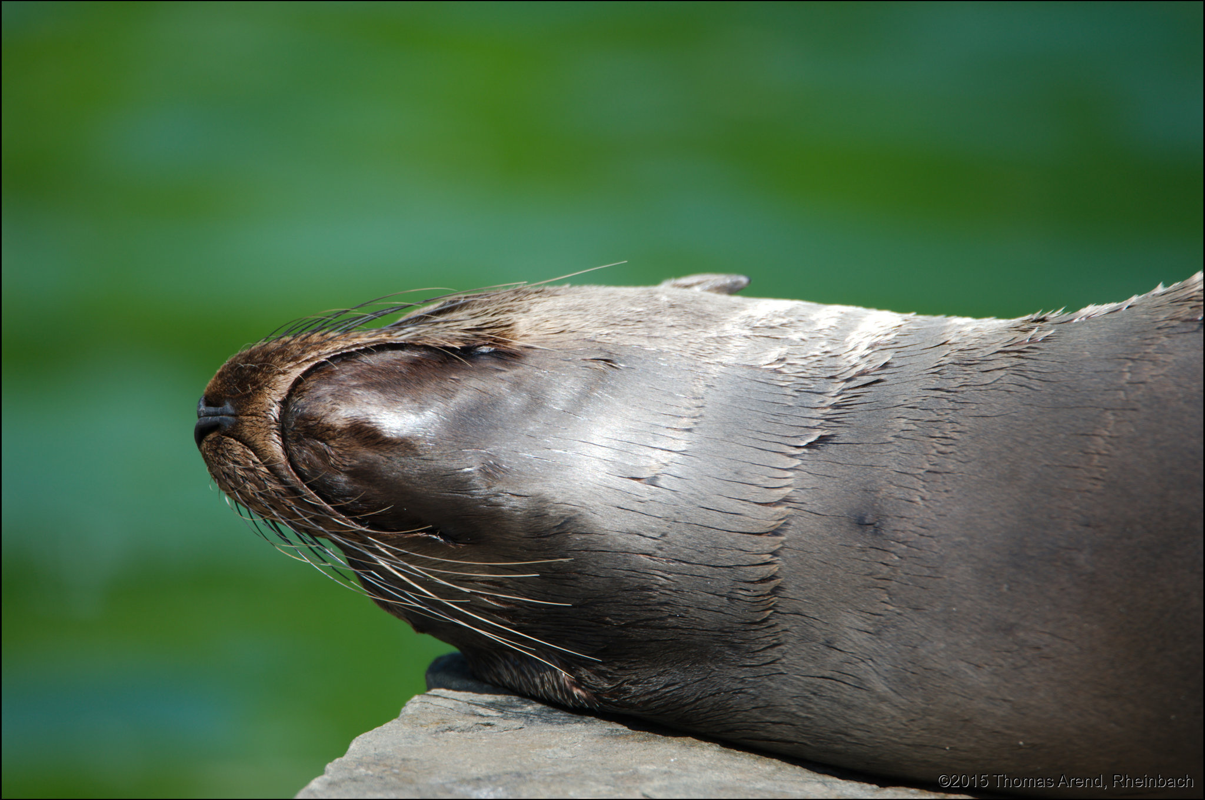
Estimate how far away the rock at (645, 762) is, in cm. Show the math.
Edges: (299, 792), (969, 796)
Physical span: about 29.8 cm
Apparent span = sqrt((969 - 299)^2 + (796 - 792)^2) = 670 px
Focal length: about 11220 px
Depth = focal length * physical span / apparent span = 11220 * 29.8 / 670 = 499.0 cm
